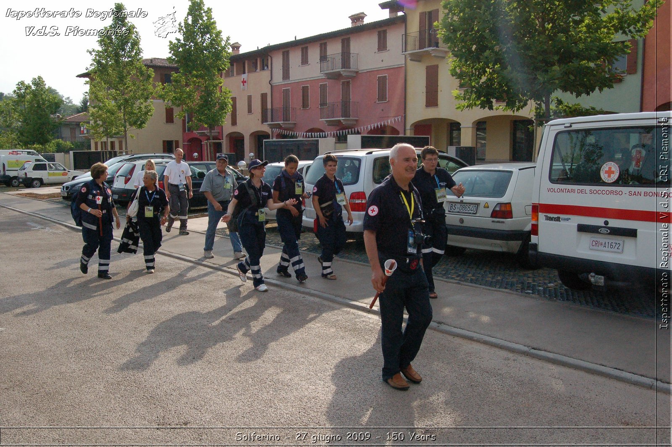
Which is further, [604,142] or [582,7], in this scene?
[582,7]

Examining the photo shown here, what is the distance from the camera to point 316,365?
197 inches

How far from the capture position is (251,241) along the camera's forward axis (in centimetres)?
748

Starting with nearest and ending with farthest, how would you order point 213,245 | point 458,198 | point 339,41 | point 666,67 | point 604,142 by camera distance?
1. point 604,142
2. point 458,198
3. point 213,245
4. point 666,67
5. point 339,41

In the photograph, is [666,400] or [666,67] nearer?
[666,400]

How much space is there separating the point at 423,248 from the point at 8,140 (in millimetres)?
66435

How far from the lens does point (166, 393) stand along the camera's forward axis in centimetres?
437

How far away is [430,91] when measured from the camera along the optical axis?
3108 centimetres

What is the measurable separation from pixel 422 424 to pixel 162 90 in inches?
1462

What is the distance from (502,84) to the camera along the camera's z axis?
567 inches

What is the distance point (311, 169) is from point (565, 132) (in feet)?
18.2

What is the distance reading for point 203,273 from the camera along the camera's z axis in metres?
9.14

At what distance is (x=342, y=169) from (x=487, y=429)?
6769 millimetres

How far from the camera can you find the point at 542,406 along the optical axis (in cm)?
413

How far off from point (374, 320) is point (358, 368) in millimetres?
1506

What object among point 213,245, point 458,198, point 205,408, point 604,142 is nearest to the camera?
point 205,408

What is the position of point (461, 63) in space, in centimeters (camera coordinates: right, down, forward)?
(334, -425, 1480)

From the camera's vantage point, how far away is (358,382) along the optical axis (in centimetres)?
461

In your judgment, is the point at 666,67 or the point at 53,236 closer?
the point at 53,236

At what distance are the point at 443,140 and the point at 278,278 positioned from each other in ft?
85.7

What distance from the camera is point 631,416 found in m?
4.01

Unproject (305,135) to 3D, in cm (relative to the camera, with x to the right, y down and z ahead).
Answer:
(-227, -647, 4100)

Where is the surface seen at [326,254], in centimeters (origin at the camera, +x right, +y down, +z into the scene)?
(-15, 46, 828)
